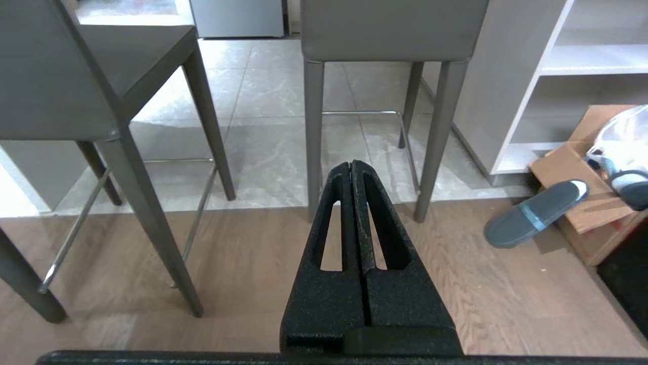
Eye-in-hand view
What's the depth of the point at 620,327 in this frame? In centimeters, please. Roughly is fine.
80 cm

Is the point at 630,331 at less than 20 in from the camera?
no

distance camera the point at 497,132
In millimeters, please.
1027 mm

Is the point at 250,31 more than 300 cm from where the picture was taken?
no

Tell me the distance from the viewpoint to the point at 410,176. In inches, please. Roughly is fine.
48 in

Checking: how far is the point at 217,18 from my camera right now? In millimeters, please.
2226 mm

